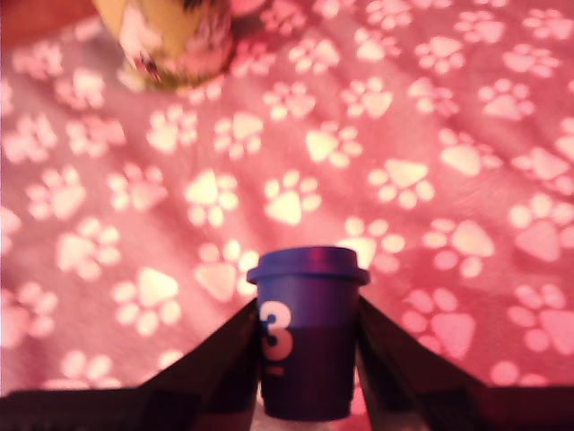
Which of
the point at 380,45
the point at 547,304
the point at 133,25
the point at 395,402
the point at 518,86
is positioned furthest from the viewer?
the point at 380,45

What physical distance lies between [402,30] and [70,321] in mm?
265

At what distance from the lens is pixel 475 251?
19.9 centimetres

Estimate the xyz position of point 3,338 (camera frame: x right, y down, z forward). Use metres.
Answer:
(-0.134, 0.056, 0.189)

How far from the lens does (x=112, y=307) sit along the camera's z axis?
7.70 inches

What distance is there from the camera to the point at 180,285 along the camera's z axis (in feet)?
0.65

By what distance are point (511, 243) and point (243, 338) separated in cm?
15.8

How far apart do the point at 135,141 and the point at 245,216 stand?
85mm

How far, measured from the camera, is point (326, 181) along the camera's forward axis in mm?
223

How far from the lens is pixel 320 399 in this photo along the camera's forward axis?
96mm

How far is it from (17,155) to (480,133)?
270mm

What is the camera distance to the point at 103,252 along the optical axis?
0.21m

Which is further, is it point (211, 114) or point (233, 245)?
point (211, 114)

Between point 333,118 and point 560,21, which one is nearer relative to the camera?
point 333,118

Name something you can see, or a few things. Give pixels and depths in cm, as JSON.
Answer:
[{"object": "blue coffee capsule", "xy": [307, 346], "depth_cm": 9.7}, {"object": "paw-print cloth", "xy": [430, 162], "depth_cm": 22.4}]

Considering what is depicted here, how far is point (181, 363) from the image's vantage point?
87 mm

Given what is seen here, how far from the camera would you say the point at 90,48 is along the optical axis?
0.916ft

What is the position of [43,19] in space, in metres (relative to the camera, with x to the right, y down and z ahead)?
(-0.184, -0.149, 0.302)
